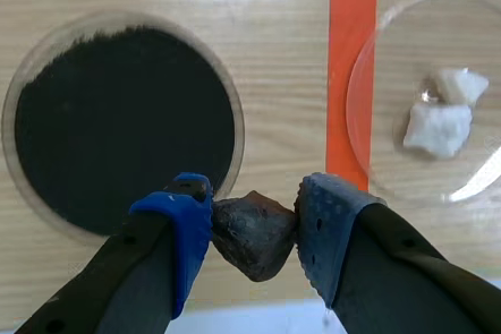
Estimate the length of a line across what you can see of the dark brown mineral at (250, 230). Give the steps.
Actual span ≈ 2.5 cm
Edges: (233, 265), (267, 197)
Span in pixels = sqrt((267 - 233)^2 + (265 - 197)^2) = 76 px
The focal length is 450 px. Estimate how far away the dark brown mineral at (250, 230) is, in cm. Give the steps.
Depth = focal length * actual span / span in pixels = 450 * 2.5 / 76 = 14.8 cm
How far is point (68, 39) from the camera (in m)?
0.168
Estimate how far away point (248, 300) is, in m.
0.202
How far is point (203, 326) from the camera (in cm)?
20.1
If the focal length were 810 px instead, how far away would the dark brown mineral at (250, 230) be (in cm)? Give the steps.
Depth = focal length * actual span / span in pixels = 810 * 2.5 / 76 = 26.6 cm
